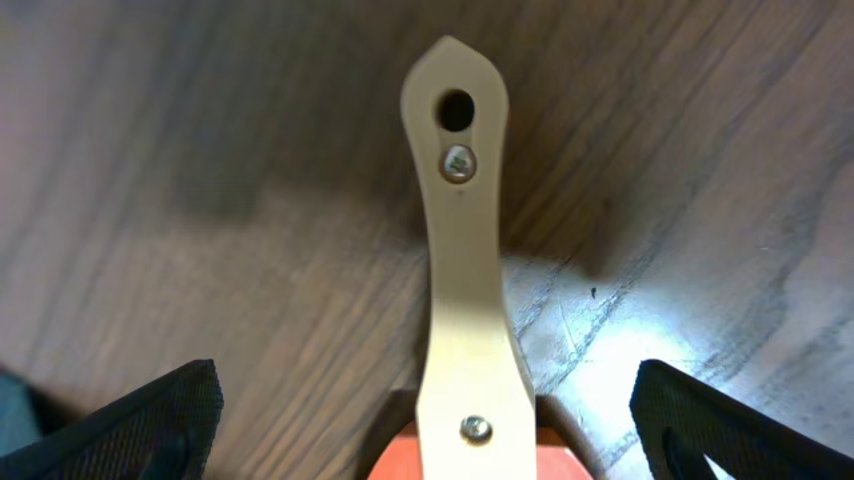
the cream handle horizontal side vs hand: right
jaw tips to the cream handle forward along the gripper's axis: 20 mm
